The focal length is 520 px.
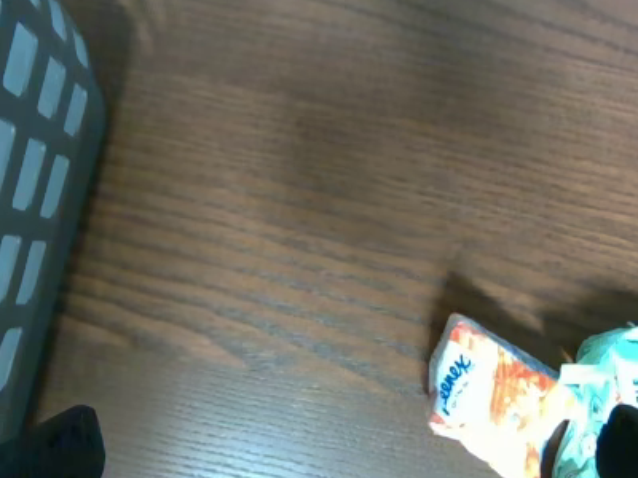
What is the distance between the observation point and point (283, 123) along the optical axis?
0.27 meters

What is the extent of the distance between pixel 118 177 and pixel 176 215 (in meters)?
0.04

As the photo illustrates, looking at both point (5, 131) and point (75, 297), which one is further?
point (75, 297)

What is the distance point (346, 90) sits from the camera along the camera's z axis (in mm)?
273

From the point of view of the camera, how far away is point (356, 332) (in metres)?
0.26

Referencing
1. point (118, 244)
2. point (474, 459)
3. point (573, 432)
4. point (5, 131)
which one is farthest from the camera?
point (118, 244)

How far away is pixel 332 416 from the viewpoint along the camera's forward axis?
252 millimetres

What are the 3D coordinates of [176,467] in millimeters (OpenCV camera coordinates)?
(-69, 111, 252)

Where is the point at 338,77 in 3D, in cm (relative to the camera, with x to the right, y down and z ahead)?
(1.1, -8.5, 27.4)

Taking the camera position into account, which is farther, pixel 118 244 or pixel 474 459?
pixel 118 244

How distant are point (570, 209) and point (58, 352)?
0.880 ft

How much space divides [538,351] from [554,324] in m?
0.02

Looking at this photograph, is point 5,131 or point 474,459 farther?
point 474,459

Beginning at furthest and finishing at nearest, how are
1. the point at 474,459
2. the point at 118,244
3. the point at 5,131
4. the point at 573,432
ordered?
the point at 118,244
the point at 474,459
the point at 573,432
the point at 5,131

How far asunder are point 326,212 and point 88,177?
0.12 m

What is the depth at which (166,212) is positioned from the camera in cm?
26.8

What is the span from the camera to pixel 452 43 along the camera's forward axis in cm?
27.4

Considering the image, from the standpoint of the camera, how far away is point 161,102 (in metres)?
0.28

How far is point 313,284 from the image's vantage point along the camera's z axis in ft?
0.85

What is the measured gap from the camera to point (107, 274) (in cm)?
26.5

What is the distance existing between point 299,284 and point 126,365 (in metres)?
0.09

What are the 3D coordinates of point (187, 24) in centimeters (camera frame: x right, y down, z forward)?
(-6.9, -11.4, 28.1)

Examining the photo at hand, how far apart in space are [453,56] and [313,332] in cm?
16.2
